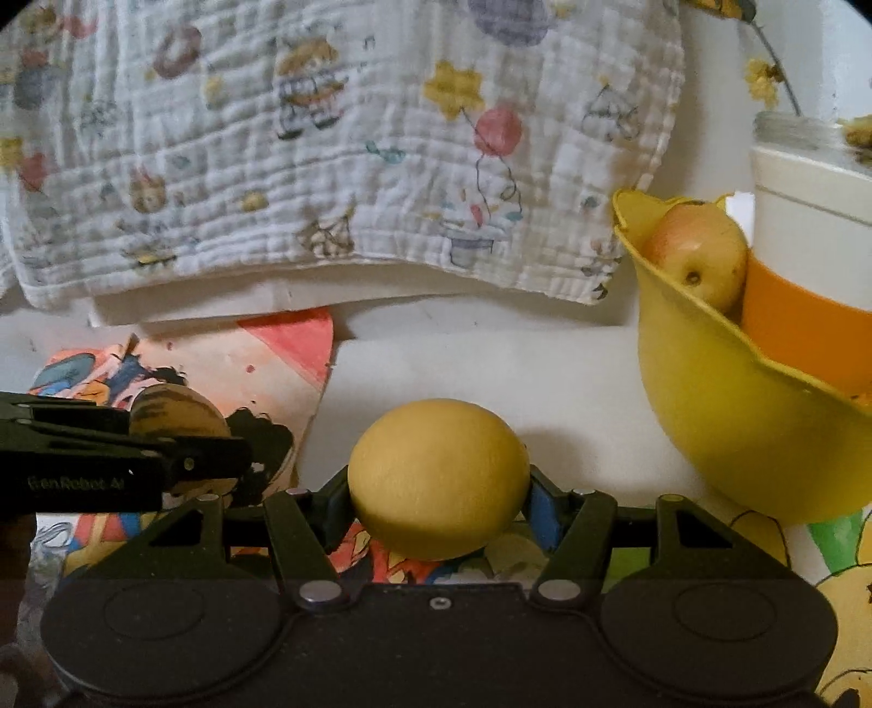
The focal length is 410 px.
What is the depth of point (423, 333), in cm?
27.4
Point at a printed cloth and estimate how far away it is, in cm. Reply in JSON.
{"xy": [180, 139], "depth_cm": 17.0}
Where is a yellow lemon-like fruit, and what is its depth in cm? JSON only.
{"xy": [437, 472], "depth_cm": 10.8}
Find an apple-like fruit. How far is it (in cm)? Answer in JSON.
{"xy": [695, 244], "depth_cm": 14.8}
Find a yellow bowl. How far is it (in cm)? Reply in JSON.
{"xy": [773, 436], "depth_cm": 10.0}
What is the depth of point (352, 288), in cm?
25.2
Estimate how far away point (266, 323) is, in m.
0.276
